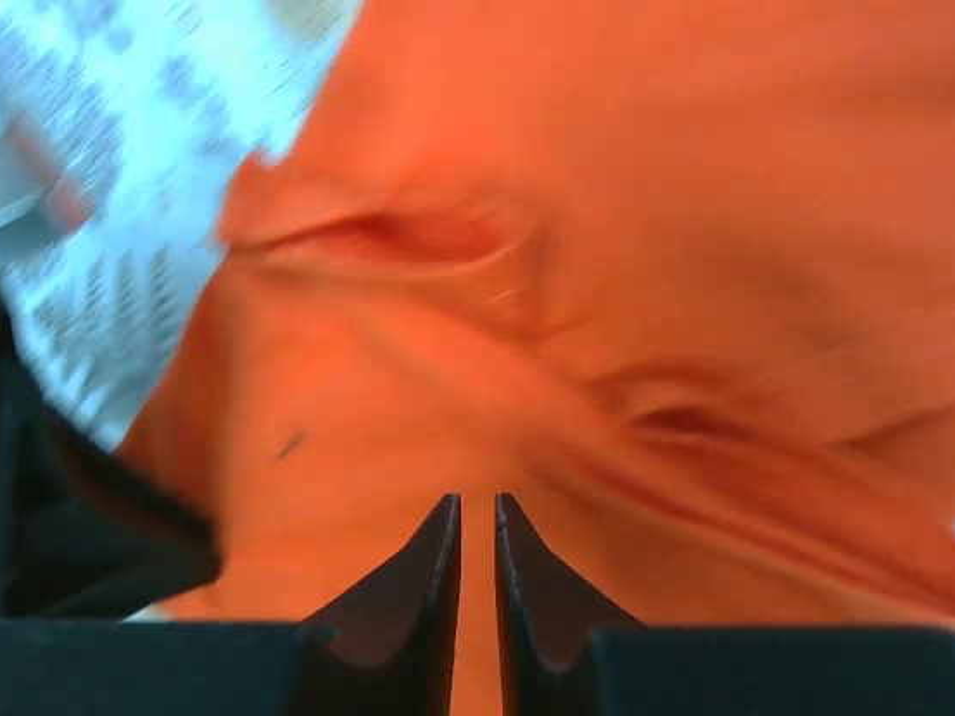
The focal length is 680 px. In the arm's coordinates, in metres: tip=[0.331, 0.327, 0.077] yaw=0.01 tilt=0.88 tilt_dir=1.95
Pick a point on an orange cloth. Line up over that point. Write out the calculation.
Orange cloth: at (667, 271)
Spot straight below the gripper: (555, 475)
Offset right in the picture ≈ 0.032 m
Offset up in the picture ≈ 0.058 m
Picture right, in the arm's axes = (cos(yaw), sin(yaw)) = (cos(0.01), sin(0.01)) = (1.000, 0.010)
Picture up, in the arm's axes = (-sin(yaw), cos(yaw)) = (-0.010, 1.000)
Move = offset right × picture right + offset up × picture up = 0.032 × (1.000, 0.010) + 0.058 × (-0.010, 1.000) = (0.031, 0.058) m
New position = tip + move = (0.331, 0.327) + (0.031, 0.058) = (0.362, 0.385) m
Distance to move = √(0.031² + 0.058²) = 0.066 m
Lined up before the move (within 0.02 m)? 0.066 ≥ 0.02, so no
